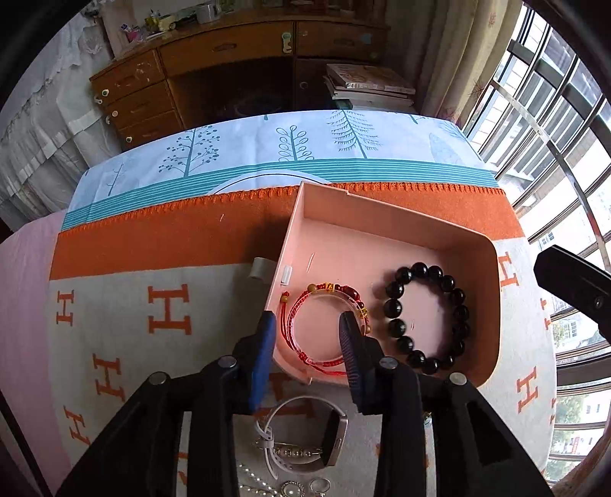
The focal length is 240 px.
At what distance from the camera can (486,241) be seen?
0.515 feet

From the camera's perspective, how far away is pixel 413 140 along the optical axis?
0.27 m

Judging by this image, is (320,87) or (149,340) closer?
(149,340)

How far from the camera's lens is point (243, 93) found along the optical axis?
34.70 inches

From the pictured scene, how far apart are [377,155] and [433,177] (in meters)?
0.07

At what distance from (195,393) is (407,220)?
179 millimetres

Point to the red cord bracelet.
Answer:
[324,325]

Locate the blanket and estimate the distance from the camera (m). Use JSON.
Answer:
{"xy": [152, 244], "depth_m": 0.199}

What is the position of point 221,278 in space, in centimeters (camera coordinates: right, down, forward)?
(-7.0, 1.6, 18.8)

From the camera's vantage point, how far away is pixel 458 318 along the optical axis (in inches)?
6.58

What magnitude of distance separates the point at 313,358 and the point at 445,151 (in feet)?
1.03

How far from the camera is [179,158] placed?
247 mm

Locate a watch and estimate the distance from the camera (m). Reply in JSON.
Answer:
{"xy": [305, 439], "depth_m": 0.140}

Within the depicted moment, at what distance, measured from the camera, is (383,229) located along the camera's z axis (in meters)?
0.19

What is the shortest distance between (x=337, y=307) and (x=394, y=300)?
0.04 metres

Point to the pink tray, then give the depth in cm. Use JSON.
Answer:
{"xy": [385, 229], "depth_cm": 19.1}

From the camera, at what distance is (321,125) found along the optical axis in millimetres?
270

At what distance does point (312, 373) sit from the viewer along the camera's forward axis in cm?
14.4

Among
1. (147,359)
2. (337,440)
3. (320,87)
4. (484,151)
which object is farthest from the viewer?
(320,87)

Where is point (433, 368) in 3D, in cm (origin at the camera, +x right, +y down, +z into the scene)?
(9.9, 8.3, 14.6)

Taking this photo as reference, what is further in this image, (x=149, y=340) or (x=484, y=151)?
(x=484, y=151)
